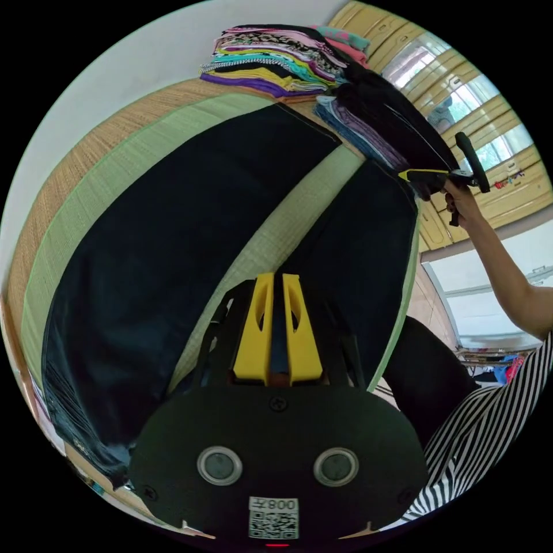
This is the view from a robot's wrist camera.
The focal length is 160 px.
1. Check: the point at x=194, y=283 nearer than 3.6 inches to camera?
Nope.
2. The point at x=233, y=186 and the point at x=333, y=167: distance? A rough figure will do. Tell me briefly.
Roughly 8 inches in a straight line.
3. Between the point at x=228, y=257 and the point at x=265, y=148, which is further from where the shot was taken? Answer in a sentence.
The more distant is the point at x=265, y=148.
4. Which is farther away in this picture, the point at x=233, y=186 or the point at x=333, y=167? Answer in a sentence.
The point at x=333, y=167 is further.
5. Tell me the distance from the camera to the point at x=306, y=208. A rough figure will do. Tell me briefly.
9 inches from the camera.
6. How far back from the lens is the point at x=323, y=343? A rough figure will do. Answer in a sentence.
The point at x=323, y=343 sits about 3 inches away.
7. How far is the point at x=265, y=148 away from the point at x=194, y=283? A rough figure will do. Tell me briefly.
Looks like 10 inches.
